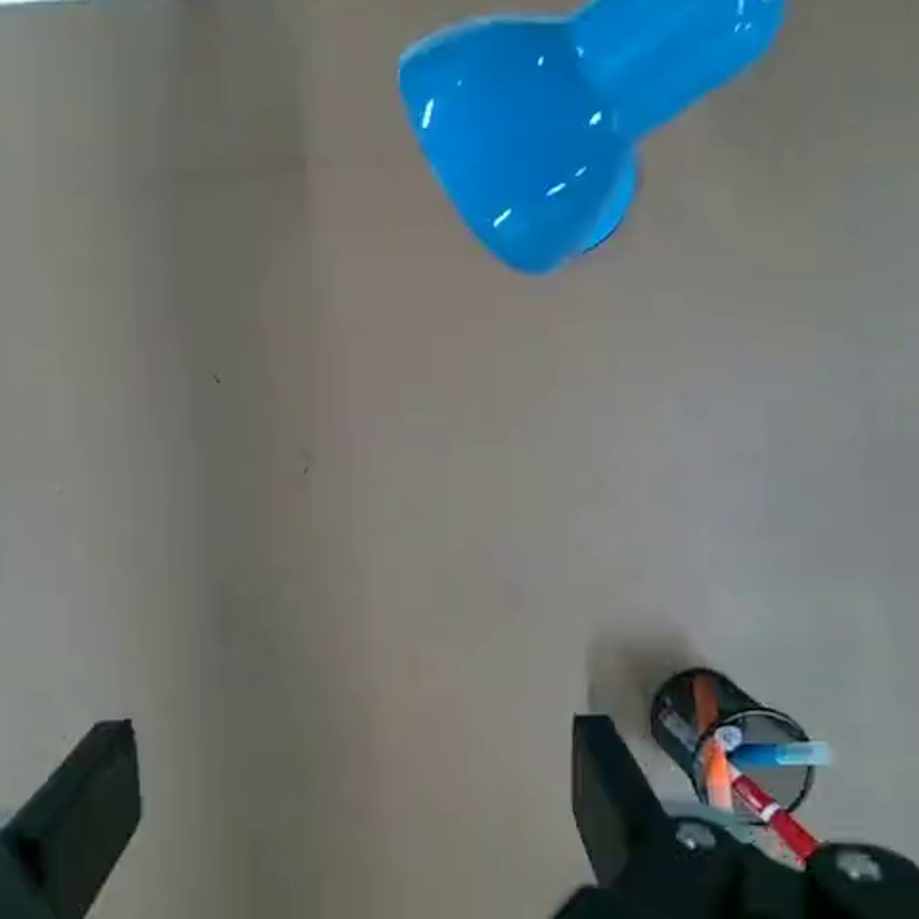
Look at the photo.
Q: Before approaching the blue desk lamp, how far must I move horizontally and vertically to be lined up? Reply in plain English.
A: Slide 6 cm right and 17 cm up.
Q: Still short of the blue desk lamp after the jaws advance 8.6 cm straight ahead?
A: yep
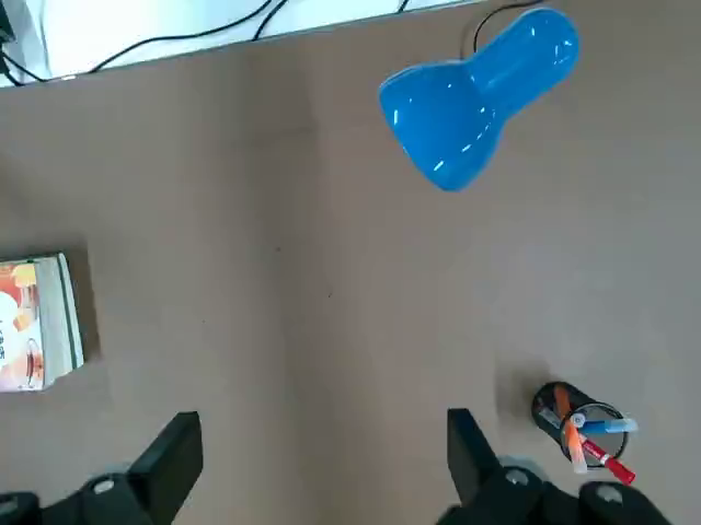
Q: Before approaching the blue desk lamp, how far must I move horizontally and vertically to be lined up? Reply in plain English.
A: Slide 8 cm right and 15 cm up.
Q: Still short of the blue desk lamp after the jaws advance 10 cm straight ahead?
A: yep
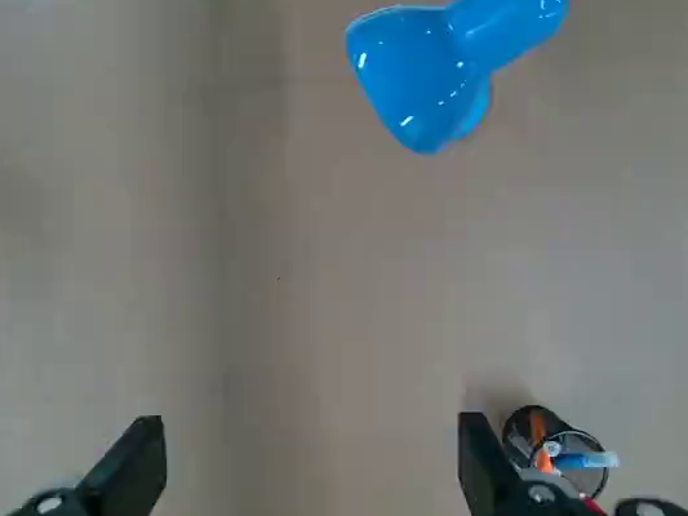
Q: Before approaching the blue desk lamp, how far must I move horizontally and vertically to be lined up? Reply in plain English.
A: Slide 6 cm right and 15 cm up.
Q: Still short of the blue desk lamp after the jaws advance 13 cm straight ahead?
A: yep
